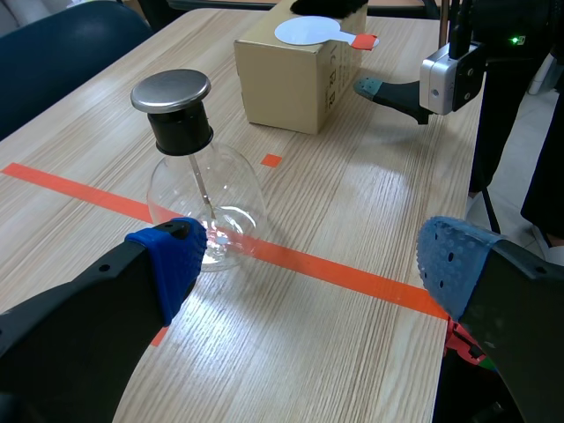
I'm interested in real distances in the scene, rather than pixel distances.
The spot at [355, 189] and the spot at [237, 179] sit about 138 millimeters from each other.
The distance between the camera and the spot at [237, 179] comes out to 263 millimeters.
The segment joining the spot at [537, 265] and the spot at [92, 48] has a length of 731 millimeters.
The distance from the camera to the spot at [92, 48] is 605 millimeters.
In terms of distance to the camera, between the spot at [266, 73] and the spot at [57, 137] the larger belongs to the spot at [57, 137].
From the camera's viewpoint, the closer of the spot at [537, 265] and the spot at [355, 189] is the spot at [537, 265].
